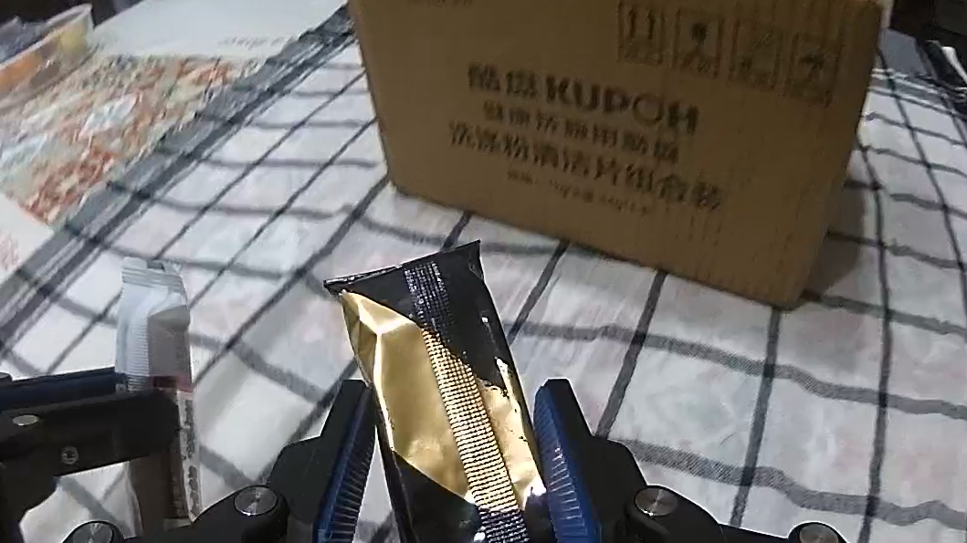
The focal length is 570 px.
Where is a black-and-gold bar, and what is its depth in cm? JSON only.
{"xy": [446, 410], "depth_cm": 11.5}
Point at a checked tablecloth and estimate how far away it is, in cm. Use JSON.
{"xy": [766, 437], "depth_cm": 19.1}
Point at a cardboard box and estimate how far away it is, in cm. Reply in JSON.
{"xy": [611, 90], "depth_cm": 21.2}
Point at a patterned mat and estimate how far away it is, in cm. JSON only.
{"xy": [118, 109], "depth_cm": 55.4}
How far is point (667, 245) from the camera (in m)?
0.25
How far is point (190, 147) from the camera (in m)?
0.44
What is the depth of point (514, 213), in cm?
29.4
